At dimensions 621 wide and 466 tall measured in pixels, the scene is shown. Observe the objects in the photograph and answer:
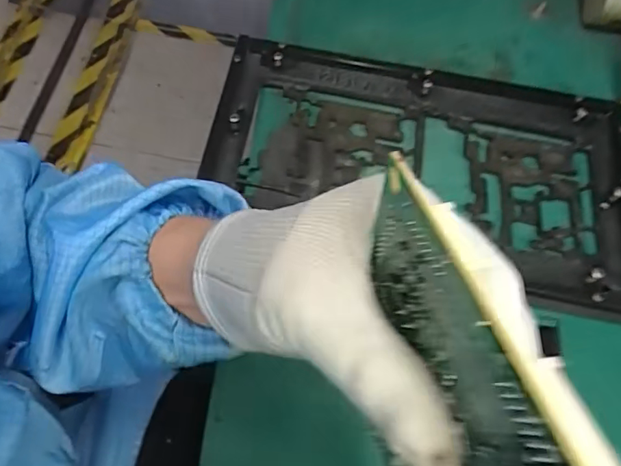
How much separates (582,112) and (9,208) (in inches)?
17.33

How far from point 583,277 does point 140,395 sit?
15.83 inches

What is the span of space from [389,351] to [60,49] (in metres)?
1.44

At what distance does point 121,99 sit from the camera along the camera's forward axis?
130.5 centimetres

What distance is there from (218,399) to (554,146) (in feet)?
1.10

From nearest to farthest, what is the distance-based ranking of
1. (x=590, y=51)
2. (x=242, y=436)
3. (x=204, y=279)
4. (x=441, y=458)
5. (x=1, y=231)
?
(x=441, y=458) → (x=204, y=279) → (x=1, y=231) → (x=242, y=436) → (x=590, y=51)

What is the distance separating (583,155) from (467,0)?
192mm

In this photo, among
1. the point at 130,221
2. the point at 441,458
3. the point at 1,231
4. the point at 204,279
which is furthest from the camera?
the point at 1,231

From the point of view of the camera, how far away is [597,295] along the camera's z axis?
0.39 m

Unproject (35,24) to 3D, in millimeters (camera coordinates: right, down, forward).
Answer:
(-754, -569, 1332)

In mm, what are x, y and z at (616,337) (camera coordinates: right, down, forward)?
(213, 73, 399)

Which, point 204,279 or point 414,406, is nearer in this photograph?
point 414,406

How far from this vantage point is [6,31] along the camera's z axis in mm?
1440

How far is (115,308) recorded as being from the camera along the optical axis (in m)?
0.27

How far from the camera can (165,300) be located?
252mm

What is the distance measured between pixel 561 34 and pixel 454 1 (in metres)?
0.10

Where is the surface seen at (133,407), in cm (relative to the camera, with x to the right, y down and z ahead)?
(-17.4, 16.9, 50.2)

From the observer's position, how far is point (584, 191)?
43.9 centimetres

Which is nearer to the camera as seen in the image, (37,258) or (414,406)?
(414,406)

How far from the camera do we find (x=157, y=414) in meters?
0.51

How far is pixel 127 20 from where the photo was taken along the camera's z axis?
1395 millimetres

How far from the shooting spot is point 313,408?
1.104 feet

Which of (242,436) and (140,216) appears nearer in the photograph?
(140,216)
